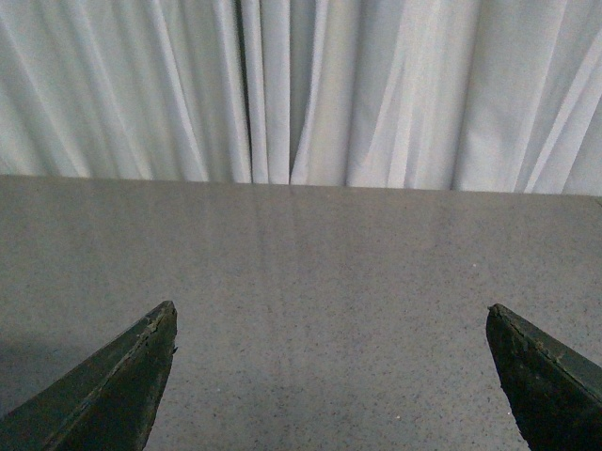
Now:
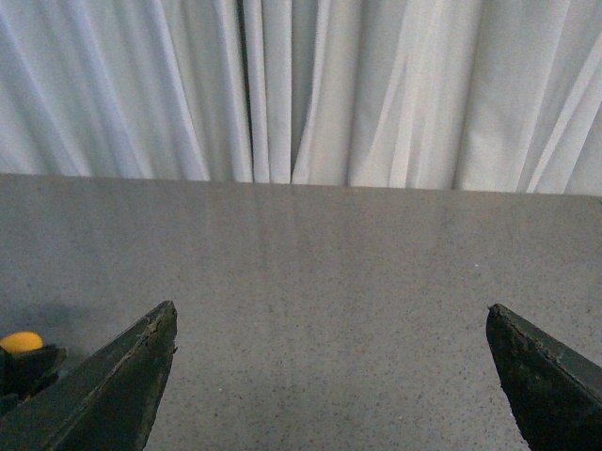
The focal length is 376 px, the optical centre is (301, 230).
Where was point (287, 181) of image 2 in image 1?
[286, 182]
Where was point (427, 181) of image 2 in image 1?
[425, 182]
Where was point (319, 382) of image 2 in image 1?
[317, 382]
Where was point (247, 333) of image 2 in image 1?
[246, 333]
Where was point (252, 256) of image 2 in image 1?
[251, 257]
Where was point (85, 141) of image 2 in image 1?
[84, 142]
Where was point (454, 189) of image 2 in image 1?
[453, 189]
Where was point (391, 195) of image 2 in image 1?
[390, 196]
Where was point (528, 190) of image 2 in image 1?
[526, 190]
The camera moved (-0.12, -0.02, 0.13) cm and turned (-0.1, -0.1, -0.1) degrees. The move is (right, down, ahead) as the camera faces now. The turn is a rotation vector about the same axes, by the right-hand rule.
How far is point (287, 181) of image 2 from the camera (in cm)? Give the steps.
In image 1: (286, 182)
Lens distortion: small
Corrected for the turn = (286, 182) rotated by (0.1, 0.1, 0.1) degrees = (287, 181)
Parallax in x = 287 - 287 = 0 px, too small to triangulate
Depth ≈ 68.3 cm
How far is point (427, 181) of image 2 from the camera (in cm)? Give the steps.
In image 1: (425, 182)
Lens distortion: small
Corrected for the turn = (425, 182) rotated by (0.1, 0.1, 0.1) degrees = (426, 182)
Parallax in x = 426 - 427 = -1 px, too small to triangulate
Depth ≈ 65.7 cm
